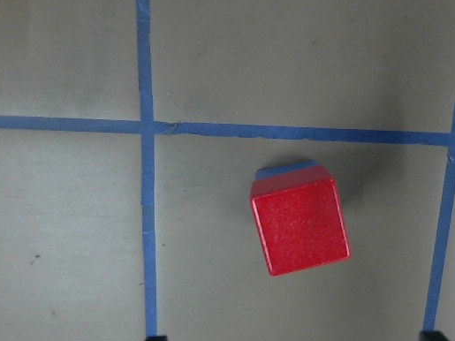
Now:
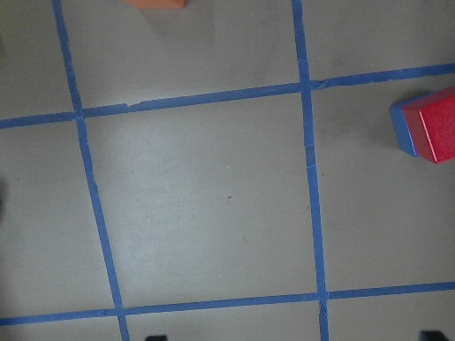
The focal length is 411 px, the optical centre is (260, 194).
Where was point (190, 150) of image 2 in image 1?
out of view
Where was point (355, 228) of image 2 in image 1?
[200, 317]
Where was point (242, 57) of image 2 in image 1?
[64, 76]
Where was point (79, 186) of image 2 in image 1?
out of view
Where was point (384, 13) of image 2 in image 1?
[259, 49]
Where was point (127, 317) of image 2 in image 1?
out of view
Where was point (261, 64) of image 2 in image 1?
[90, 88]
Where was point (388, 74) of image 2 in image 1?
[257, 130]
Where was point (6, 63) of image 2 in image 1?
out of view
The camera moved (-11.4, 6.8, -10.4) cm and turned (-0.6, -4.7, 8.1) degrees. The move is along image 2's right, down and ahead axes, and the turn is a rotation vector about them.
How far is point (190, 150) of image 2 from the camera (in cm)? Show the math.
Same point in image 1: out of view, so can't triangulate
Depth ≈ 45.0 cm
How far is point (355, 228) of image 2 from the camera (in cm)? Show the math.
Same point in image 1: (200, 317)
Lens distortion: small
With the camera's turn undone = (200, 317) rotated by (0.6, 4.7, -8.1) degrees = (252, 316)
Shift in x = 252 − 355 = -103 px
Pixels from centre = 252 − 260 = -8 px
Depth = (focal length × move right − pixels from centre × move ahead) ÷ shift = (411 × (-11.4) − (-8) × (-10.4)) ÷ (-103) = (-4685.4 − 83.2) ÷ (-103) = -4768.6 ÷ (-103) = 46.3 cm
